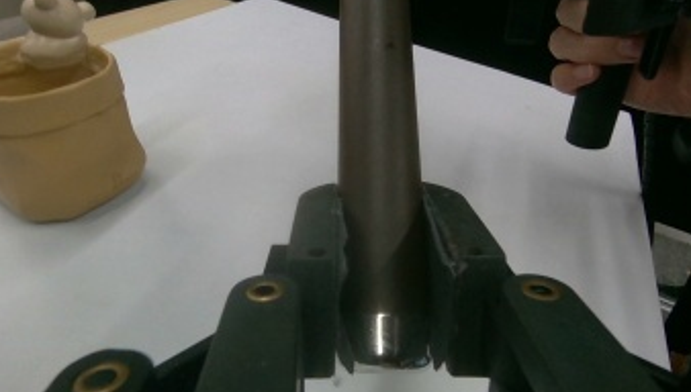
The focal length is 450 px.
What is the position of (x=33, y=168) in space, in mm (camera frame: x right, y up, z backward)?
(-152, 13, -211)

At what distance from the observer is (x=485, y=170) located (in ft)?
1.189

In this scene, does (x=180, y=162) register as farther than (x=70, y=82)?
Yes

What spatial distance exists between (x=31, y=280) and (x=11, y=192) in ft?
0.155

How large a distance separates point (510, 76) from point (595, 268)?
0.316 meters

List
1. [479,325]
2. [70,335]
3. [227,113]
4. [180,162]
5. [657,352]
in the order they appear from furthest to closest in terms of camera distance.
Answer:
1. [227,113]
2. [180,162]
3. [657,352]
4. [70,335]
5. [479,325]

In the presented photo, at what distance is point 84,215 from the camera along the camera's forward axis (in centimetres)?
24.6

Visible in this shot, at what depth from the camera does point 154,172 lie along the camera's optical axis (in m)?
0.286

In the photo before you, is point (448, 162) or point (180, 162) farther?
point (448, 162)

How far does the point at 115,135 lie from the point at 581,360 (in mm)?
246

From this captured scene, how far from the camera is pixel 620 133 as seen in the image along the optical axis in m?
0.468

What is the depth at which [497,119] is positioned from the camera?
0.441m

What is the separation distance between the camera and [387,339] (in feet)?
0.254

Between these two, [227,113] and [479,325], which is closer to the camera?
[479,325]

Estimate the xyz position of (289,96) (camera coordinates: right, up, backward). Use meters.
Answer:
(-0.051, 0.089, -0.397)

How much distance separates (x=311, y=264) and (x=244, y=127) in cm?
29.4

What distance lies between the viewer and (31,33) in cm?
22.6

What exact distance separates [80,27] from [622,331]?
1.133ft

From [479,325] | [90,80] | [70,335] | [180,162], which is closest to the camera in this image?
[479,325]

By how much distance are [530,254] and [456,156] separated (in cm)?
11.1

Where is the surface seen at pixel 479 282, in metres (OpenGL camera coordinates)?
(0.020, -0.013, -0.067)

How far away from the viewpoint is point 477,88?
491 millimetres

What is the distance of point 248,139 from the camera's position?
13.16 inches
